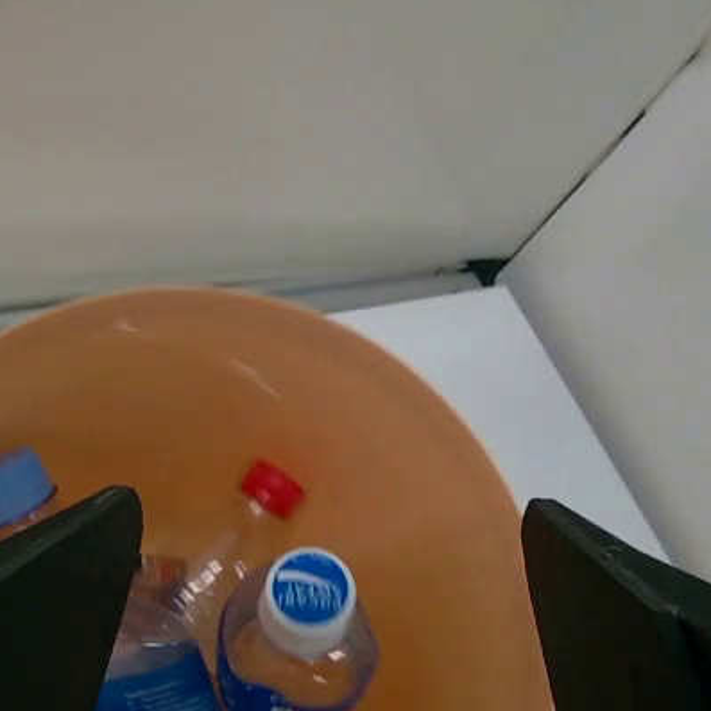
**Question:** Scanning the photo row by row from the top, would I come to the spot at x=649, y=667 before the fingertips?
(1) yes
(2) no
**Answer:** (2) no

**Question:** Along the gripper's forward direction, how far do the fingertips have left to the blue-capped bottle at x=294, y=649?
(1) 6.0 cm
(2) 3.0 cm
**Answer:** (2) 3.0 cm

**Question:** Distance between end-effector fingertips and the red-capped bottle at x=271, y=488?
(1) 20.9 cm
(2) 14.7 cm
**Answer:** (1) 20.9 cm

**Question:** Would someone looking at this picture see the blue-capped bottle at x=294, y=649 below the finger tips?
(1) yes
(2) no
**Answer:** (1) yes

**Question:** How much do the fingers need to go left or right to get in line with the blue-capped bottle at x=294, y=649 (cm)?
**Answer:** left by 1.9 cm

